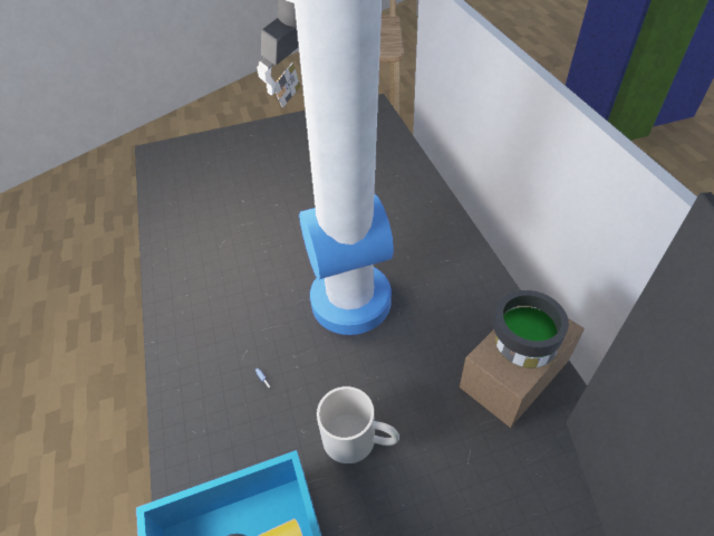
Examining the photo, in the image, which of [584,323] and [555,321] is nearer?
[555,321]

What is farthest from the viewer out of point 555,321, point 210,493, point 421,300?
point 421,300

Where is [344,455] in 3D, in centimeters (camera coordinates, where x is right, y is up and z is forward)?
(-1.7, -25.3, 69.6)

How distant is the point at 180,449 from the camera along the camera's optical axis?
2.438 ft

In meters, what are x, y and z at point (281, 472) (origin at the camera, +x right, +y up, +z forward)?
(-0.098, -0.267, 0.671)

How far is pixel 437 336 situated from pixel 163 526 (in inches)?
18.91

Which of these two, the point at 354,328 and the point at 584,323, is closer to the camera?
the point at 354,328

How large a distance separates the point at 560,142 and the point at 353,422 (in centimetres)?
55.7

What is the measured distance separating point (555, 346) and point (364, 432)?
27.2 centimetres

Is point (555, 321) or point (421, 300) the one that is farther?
point (421, 300)

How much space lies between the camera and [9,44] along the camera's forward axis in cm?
214.1

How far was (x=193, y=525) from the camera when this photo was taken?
0.67 meters

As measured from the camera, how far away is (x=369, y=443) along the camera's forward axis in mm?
707

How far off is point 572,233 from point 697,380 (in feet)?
1.81

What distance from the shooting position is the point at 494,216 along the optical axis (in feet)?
3.75

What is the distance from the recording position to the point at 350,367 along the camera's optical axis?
820mm

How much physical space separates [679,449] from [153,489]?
63.6 centimetres

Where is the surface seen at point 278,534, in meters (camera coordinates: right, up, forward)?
(-0.085, -0.288, 0.557)

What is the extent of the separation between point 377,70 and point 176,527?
24.22 inches

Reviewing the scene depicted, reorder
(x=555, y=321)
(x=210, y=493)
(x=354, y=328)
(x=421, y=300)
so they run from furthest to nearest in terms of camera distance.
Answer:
(x=421, y=300)
(x=354, y=328)
(x=555, y=321)
(x=210, y=493)

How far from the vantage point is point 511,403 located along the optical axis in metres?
0.70

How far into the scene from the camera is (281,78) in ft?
2.90

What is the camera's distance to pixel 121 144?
2635 mm
